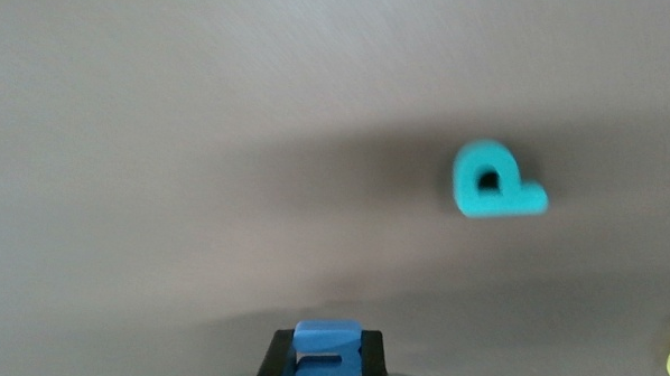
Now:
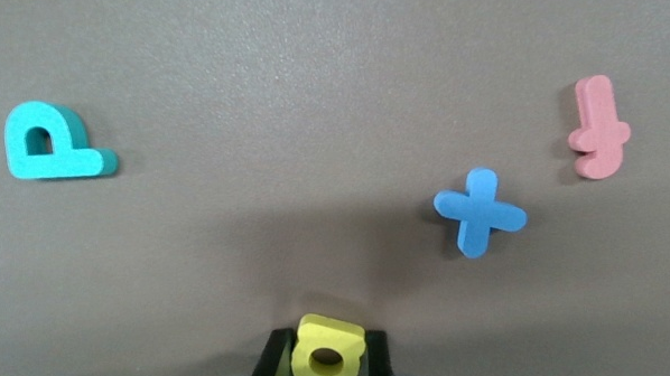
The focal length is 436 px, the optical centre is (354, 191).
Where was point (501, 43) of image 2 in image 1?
out of view
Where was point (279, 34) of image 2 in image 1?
out of view
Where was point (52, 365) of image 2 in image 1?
[459, 369]
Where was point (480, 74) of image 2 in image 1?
out of view
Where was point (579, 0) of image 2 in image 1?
out of view
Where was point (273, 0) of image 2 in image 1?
out of view
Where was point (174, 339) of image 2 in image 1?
[575, 350]
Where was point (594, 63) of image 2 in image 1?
out of view
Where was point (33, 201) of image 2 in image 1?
[458, 232]
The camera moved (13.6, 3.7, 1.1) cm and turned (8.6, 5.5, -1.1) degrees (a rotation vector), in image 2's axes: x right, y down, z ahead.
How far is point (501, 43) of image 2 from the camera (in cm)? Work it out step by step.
Match in image 1: out of view, so can't triangulate
Depth by eye ≈ 14.4 cm
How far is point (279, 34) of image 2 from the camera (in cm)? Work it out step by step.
Match in image 1: out of view, so can't triangulate
Depth by eye ≈ 14.4 cm
